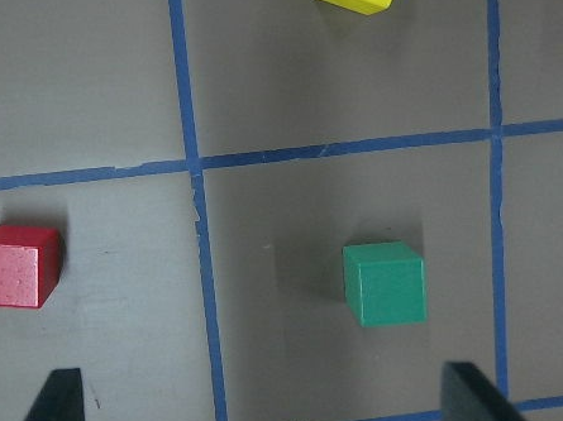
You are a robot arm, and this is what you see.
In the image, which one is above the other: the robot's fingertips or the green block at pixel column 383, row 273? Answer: In the image, the green block at pixel column 383, row 273 is above the robot's fingertips.
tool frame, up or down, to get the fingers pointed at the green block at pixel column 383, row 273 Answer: You'd move down.
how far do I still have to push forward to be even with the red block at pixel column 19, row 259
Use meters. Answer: Roughly 0.256 m ahead of the tips.
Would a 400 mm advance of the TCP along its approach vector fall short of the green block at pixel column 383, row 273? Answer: no
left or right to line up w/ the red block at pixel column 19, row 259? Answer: Left, I think.
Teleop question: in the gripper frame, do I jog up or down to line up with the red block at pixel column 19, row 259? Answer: You'd move down.
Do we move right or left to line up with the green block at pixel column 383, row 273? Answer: It's right for the green block at pixel column 383, row 273.
